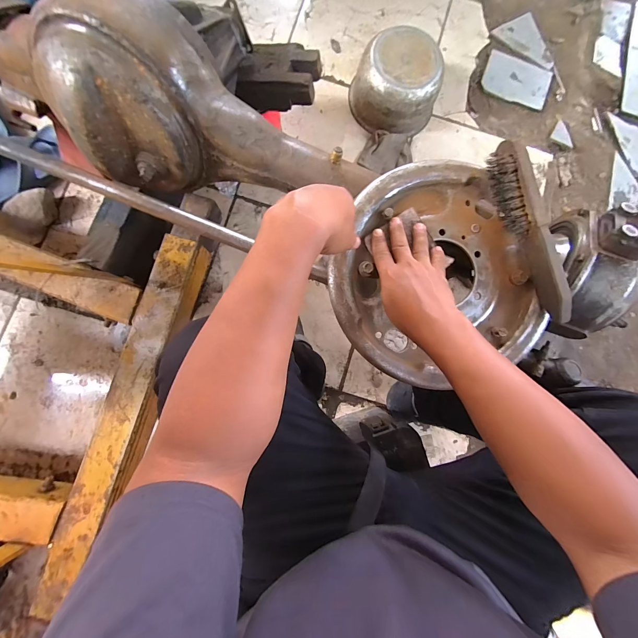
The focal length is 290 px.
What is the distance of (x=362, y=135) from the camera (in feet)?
2.616

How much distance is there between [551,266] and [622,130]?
869 mm

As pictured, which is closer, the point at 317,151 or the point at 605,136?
the point at 317,151

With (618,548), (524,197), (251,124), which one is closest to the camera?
(618,548)

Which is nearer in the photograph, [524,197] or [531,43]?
[524,197]

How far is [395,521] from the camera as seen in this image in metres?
0.338

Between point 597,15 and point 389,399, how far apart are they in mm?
1290

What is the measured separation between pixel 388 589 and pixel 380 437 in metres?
0.277

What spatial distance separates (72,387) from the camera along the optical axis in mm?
675

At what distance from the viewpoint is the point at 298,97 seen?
1.897 ft

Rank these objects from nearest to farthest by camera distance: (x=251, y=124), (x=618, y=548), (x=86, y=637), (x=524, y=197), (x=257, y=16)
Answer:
1. (x=86, y=637)
2. (x=618, y=548)
3. (x=524, y=197)
4. (x=251, y=124)
5. (x=257, y=16)

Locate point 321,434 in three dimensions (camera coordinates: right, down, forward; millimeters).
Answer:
(3, 127, 323)

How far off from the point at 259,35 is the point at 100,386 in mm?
1005

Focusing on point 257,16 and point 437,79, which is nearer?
point 437,79

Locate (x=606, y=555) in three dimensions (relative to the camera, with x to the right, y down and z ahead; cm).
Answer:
(20.9, 17.1, 21.4)

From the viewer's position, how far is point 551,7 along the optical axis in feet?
2.870

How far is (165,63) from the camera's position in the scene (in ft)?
1.188

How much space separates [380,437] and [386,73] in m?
0.796

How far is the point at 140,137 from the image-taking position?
0.408 meters

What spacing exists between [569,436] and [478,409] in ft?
0.223

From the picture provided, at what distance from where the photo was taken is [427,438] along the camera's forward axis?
72.3 cm

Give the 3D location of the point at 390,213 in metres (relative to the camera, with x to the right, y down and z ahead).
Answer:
(0.095, -0.139, 0.390)

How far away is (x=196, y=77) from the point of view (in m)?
0.388
